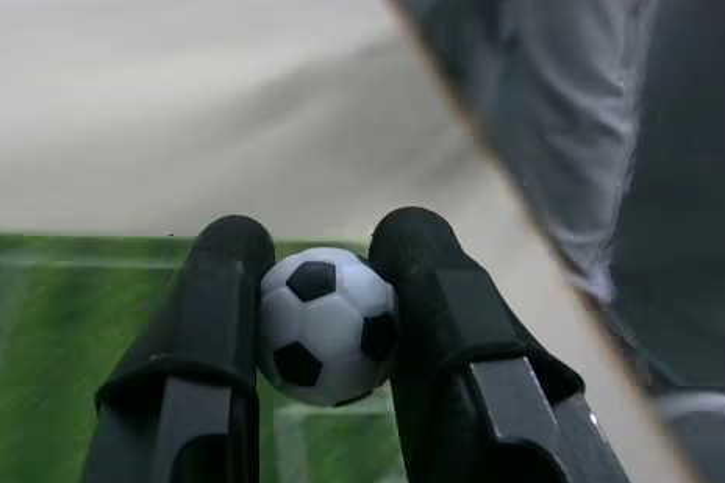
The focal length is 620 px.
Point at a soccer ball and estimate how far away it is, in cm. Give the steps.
Location: (327, 324)
Opposite edges: (328, 247), (328, 407)
Apparent size = 407 − 247 = 160 px
Physical size ≈ 2.1 cm
Distance from the camera = focal length × physical size / apparent size = 620 × 2.1 / 160 = 8.1 cm
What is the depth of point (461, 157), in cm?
25.0
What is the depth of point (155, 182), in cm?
22.1
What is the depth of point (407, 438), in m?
0.08
